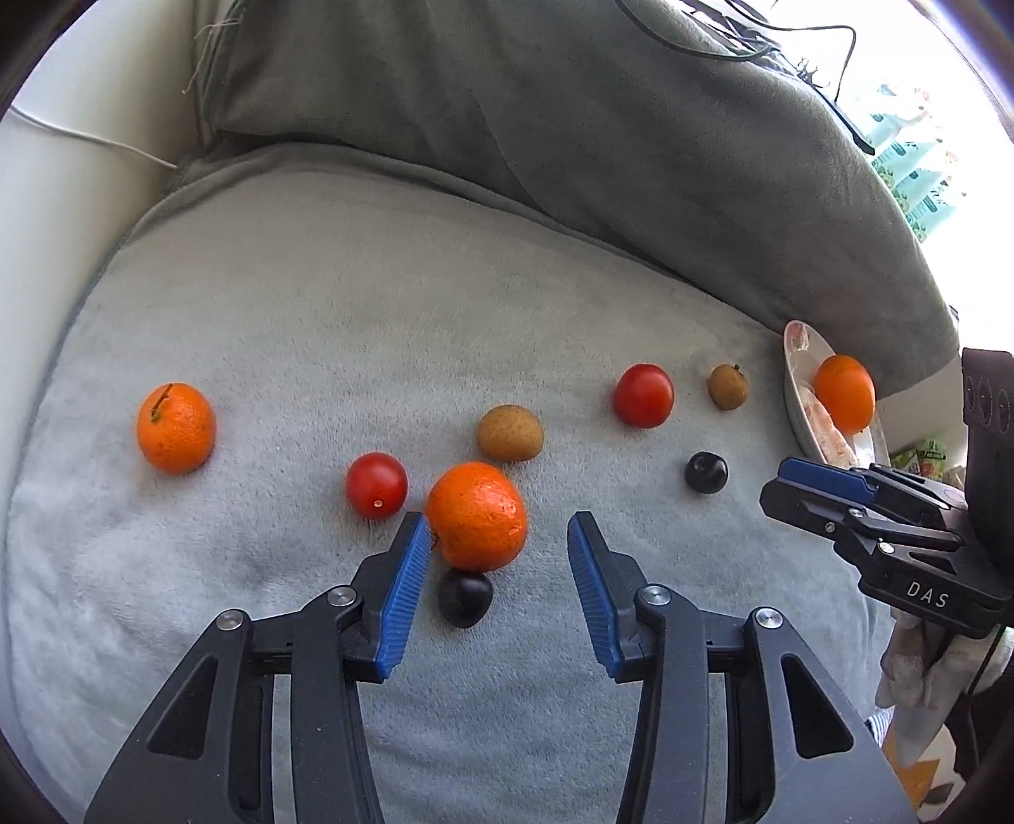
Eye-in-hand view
Which is smaller in real life, the larger tomato at <642, 395> or the dark plum?
Answer:
dark plum
Which way does the larger tomato at <642, 395> have to go in the picture to reach the dark plum? Up or down?
Answer:
down
Is the brown longan too wide to be grasped by fingers that can open only to 1.7cm? Yes or no?
Answer:
yes
Judging by the photo, is the dark plum more to the left or more to the right than the floral plate at <800, 355>?
Answer:
left
one word, left or right: which side of the floral plate at <800, 355> is the brown longan on in the picture?
Answer:
left
Relative to the dark plum, is the floral plate at <800, 355> up or down in the image?
Answer:
up
What depth direction, closer to the camera or farther from it, takes the larger tomato at <642, 395> to the mandarin?
Answer:
closer
Which way along the image's horizontal axis does the larger tomato at <642, 395> need to go to meet the floral plate at <800, 355>? Reply with left or right.
Answer:
right
